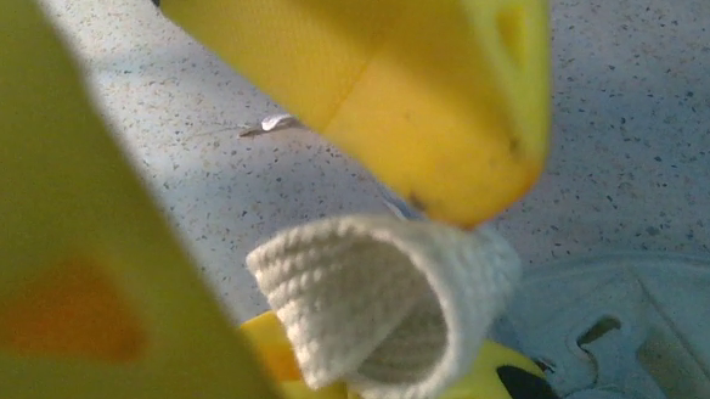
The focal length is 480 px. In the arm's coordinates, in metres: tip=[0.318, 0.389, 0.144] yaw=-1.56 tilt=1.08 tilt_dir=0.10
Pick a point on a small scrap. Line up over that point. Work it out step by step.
Small scrap: at (268, 125)
Where the gripper would land: (346, 315)
Offset right in the image ≈ -0.067 m
Offset up in the image ≈ 0.148 m
Image right, in the arm's axes = (cos(yaw), sin(yaw)) = (cos(-1.56), sin(-1.56)) = (0.011, -1.000)
Image up, in the arm's axes = (-sin(yaw), cos(yaw)) = (1.000, 0.011)
Move = offset right · image right + offset up · image up = -0.067 · (0.011, -1.000) + 0.148 · (1.000, 0.011) = (0.147, 0.069) m
Goal = tip + move = (0.318, 0.389) + (0.147, 0.069) = (0.465, 0.458) m
Length of the move = √(0.147² + 0.069²) = 0.162 m
Lined up before the move (within 0.02 m)? 0.162 ≥ 0.02, so no
